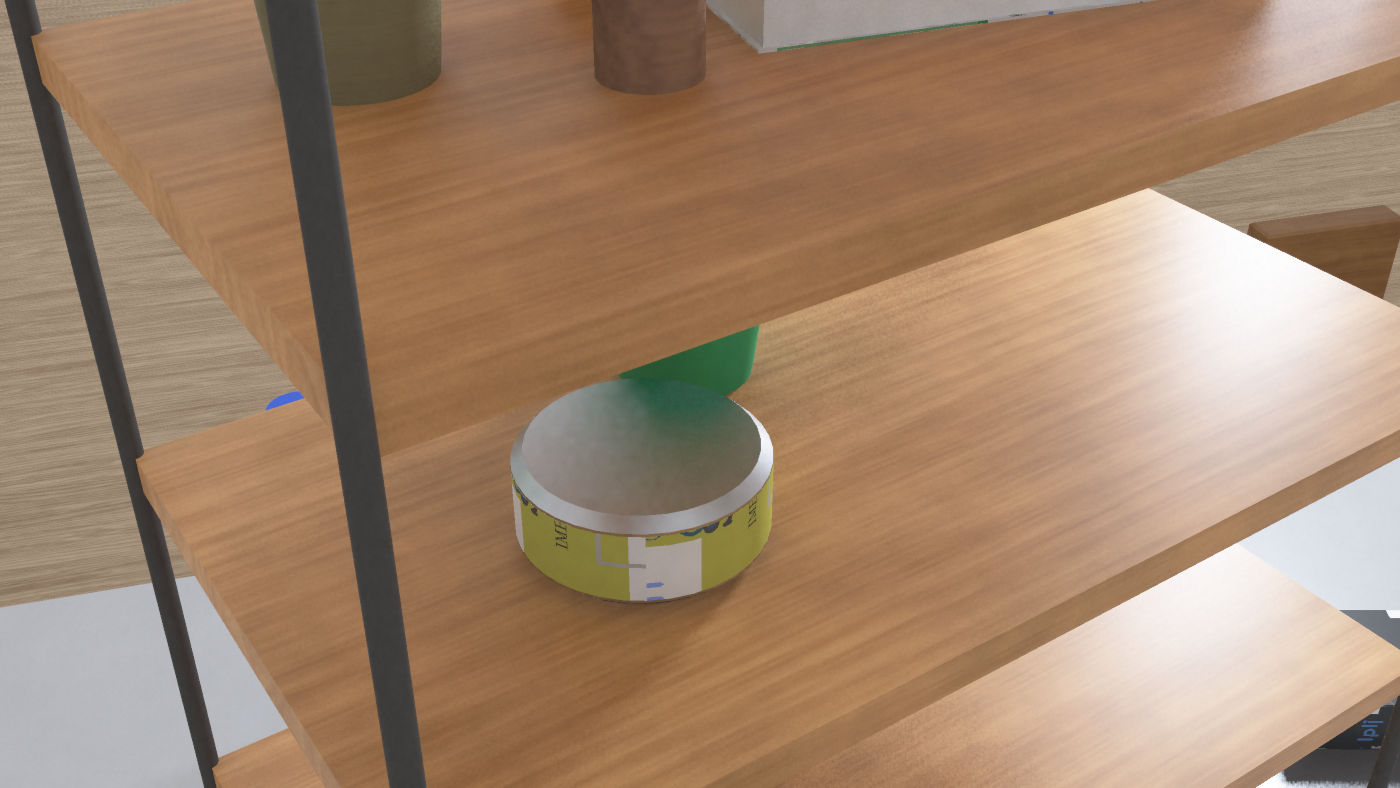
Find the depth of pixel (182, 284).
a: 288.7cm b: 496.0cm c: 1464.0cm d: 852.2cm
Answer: a: 288.7cm
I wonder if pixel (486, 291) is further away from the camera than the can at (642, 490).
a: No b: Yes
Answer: a: No
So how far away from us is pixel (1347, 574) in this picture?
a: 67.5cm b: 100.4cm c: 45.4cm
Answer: b: 100.4cm
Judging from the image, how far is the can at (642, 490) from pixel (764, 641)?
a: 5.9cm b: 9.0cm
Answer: a: 5.9cm
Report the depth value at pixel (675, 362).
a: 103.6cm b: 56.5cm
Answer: b: 56.5cm
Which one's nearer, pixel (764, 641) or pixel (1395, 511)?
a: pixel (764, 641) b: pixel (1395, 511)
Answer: a: pixel (764, 641)
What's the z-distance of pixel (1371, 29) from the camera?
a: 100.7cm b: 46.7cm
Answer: b: 46.7cm
